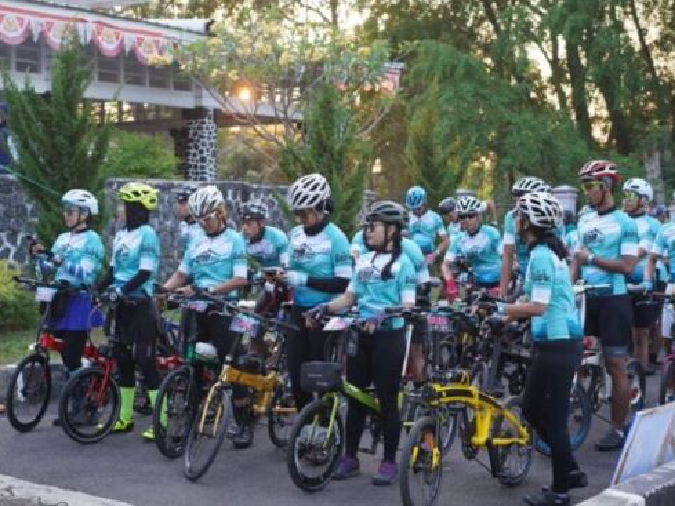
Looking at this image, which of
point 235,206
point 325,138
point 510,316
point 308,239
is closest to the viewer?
point 510,316

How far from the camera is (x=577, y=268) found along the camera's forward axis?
9.34 meters

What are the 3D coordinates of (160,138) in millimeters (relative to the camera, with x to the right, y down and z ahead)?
(-3325, -2156, 22733)

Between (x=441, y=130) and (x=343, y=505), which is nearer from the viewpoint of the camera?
(x=343, y=505)

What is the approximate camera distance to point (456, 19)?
31.2 m

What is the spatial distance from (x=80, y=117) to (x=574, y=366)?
8.78 meters

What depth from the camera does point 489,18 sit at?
3091cm

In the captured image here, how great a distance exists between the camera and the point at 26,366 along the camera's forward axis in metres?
9.28

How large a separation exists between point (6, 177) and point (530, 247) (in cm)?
1104

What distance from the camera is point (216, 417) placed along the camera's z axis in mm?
7930

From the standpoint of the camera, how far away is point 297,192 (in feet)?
27.7

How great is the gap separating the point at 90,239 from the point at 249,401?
2014 mm

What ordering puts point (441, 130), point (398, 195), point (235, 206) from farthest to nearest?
1. point (398, 195)
2. point (441, 130)
3. point (235, 206)

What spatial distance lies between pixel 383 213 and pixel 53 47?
1324 centimetres

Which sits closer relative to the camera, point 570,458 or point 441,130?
point 570,458

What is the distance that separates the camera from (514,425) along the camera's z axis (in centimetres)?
769

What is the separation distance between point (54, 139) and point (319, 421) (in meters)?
7.86

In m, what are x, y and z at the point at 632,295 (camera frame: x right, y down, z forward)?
(2.44, 0.35, 9.99)

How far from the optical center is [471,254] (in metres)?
12.2

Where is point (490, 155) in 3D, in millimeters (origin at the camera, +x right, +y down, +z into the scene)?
(3565, -2280, 28144)

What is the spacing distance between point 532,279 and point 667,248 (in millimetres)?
4513

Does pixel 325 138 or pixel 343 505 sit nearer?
pixel 343 505

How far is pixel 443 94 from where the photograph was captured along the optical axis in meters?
27.1
